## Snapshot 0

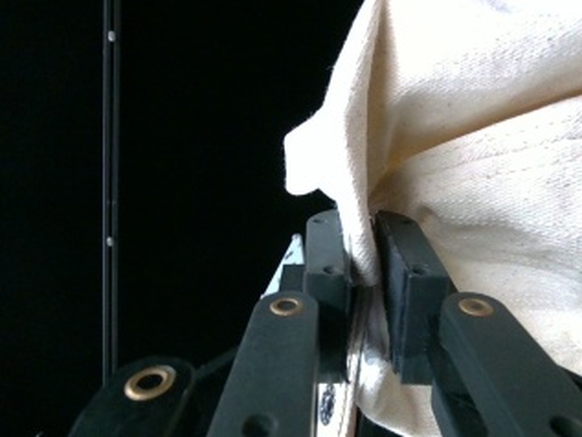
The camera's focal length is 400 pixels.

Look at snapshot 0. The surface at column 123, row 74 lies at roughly 107.2 cm from the camera.
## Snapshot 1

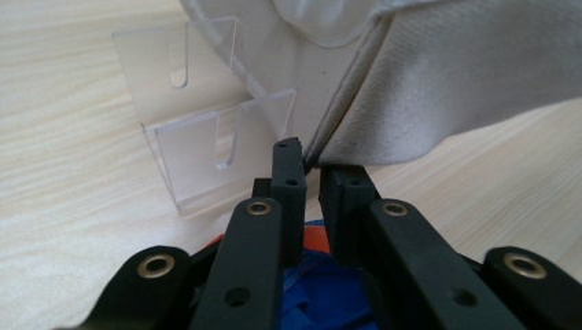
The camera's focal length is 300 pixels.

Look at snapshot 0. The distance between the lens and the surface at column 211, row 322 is 130.7 cm.
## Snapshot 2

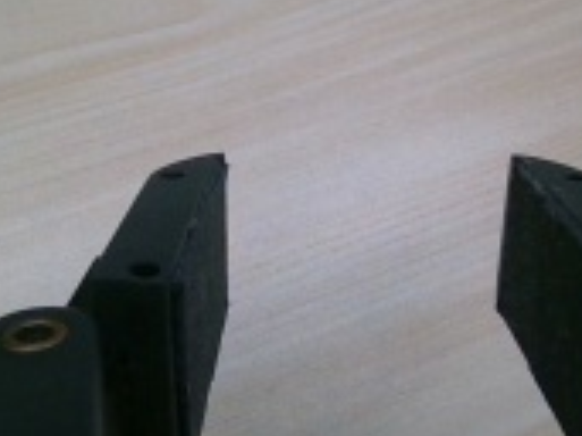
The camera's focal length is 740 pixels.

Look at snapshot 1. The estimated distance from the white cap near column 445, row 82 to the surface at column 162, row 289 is 7.7 cm.
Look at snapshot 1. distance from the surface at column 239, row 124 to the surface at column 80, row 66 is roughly 16.3 cm
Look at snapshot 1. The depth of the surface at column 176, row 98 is 18.7 cm.
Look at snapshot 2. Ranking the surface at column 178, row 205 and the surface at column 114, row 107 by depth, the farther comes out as the surface at column 114, row 107.
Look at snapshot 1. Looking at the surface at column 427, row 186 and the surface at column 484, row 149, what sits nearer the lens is the surface at column 427, row 186.
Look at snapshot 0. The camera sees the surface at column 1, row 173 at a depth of 103.2 cm.
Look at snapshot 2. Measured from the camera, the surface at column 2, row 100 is 17.3 cm away.
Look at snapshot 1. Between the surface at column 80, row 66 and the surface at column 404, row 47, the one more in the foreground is the surface at column 404, row 47.
